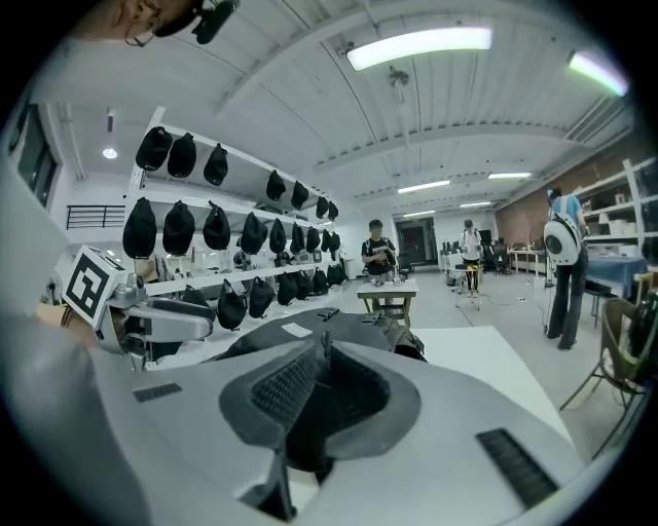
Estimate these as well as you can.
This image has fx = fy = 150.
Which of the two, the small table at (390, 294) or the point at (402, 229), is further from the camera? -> the point at (402, 229)
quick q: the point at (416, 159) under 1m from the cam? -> no
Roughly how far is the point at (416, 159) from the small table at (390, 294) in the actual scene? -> 2.90m
